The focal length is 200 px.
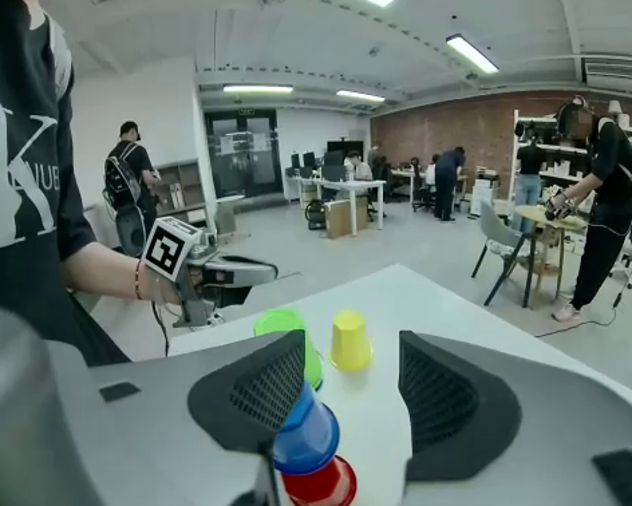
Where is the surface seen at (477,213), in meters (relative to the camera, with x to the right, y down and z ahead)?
(3.042, -0.714, 3.056)

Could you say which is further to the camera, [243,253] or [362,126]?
[362,126]

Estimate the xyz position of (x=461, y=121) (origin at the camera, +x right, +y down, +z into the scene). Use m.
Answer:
(3.062, -2.851, 3.131)

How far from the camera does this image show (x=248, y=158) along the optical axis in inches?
199.51

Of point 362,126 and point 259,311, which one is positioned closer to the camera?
point 259,311

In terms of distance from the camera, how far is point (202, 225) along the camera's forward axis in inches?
101.29

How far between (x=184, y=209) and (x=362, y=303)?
8.962ft

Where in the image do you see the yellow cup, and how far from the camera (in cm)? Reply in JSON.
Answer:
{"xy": [351, 342], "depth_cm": 27.7}

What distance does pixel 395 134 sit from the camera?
15.988 feet

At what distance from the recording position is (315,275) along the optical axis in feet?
6.787

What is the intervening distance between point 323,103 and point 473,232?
16.200ft

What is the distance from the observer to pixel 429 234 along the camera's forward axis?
2.633 m

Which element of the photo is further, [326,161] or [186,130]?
[326,161]

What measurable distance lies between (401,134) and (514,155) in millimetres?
3282

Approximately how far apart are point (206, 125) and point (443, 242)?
5845 mm

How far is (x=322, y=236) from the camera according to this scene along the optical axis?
9.888ft

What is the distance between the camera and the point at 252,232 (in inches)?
138.25

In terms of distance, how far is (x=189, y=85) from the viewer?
208.6 cm
